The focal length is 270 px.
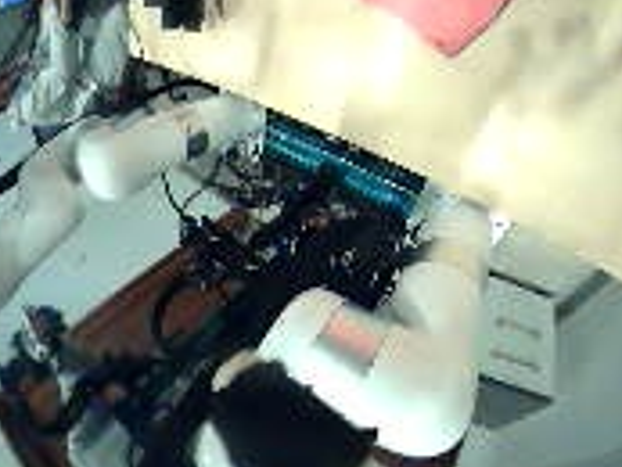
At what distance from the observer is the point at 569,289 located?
938 millimetres

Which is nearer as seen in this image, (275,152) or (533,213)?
(533,213)

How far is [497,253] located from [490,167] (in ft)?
3.420

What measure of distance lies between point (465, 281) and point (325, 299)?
0.134m

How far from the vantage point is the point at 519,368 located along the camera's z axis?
799mm

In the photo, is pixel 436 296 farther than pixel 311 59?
No

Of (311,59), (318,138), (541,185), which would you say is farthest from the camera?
(318,138)

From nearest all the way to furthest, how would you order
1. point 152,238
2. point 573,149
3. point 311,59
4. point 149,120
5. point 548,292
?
point 573,149, point 311,59, point 149,120, point 548,292, point 152,238

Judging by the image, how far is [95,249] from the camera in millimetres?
1528

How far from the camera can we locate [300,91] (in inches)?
14.39

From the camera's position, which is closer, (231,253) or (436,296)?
(436,296)

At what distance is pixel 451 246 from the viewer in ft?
0.898

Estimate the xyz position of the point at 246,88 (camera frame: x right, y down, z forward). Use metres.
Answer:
(-0.117, -0.245, 0.420)

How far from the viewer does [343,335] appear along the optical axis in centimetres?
19.3

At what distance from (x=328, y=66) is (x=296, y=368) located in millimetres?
344

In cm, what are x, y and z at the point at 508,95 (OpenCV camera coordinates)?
(20.8, -13.9, 21.6)

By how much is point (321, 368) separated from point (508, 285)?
4.154 ft

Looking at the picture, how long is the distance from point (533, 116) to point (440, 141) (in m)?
0.114

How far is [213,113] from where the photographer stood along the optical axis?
430 mm

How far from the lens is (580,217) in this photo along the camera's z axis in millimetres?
235

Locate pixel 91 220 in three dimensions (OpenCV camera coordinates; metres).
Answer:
(-1.570, -0.024, 1.659)

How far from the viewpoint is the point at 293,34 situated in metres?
0.314

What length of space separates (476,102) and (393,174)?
0.186m
